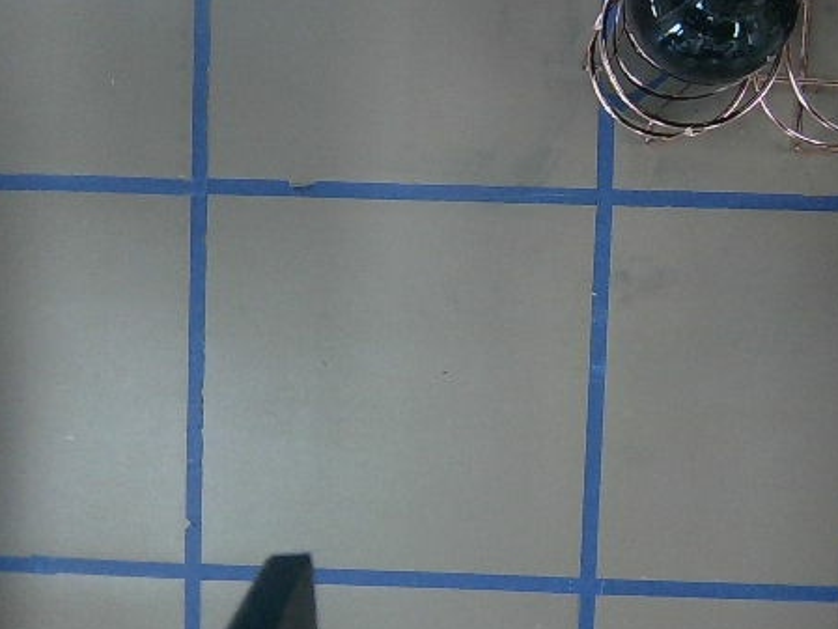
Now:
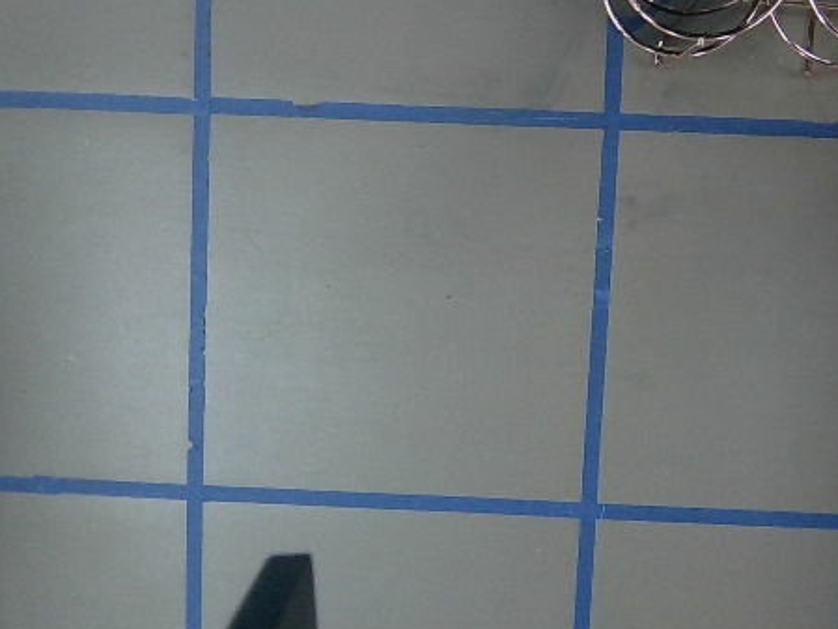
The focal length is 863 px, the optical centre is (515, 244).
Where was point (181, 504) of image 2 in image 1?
[179, 583]
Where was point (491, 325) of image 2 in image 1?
[488, 401]
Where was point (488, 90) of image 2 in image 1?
[481, 168]
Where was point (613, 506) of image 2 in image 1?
[612, 581]
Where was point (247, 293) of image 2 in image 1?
[244, 372]
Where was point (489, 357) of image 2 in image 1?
[486, 432]
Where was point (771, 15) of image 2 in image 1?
[759, 102]
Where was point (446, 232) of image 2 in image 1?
[442, 308]
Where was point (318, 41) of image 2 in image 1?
[313, 122]
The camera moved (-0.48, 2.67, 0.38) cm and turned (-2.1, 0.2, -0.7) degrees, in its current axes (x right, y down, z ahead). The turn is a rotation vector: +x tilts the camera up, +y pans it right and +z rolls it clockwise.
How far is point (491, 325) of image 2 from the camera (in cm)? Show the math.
Match in image 1: (488, 401)
Lens distortion: small
Without the rotation = (488, 401) rotated by (2.1, -0.2, 0.7) degrees = (483, 368)
Disparity in y = 368 − 325 = 43 px
Pixels from centre = 368 − 244 = 124 px
Depth = (focal length × move down − pixels from centre × move ahead) ÷ disparity = (863 × 2.67 − 124 × 0.38) ÷ 43 = (2304.21 − 47.12) ÷ 43 = 2257.09 ÷ 43 = 52.5 cm
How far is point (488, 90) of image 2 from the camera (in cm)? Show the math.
Match in image 1: (481, 168)
Lens distortion: small
Without the rotation = (481, 168) rotated by (2.1, -0.2, 0.7) degrees = (479, 136)
Disparity in y = 136 − 90 = 46 px
Pixels from centre = 136 − 244 = -108 px
Depth = (focal length × move down − pixels from centre × move ahead) ÷ disparity = (863 × 2.67 − (-108) × 0.38) ÷ 46 = (2304.21 − (-41.04)) ÷ 46 = 2345.25 ÷ 46 = 51.0 cm
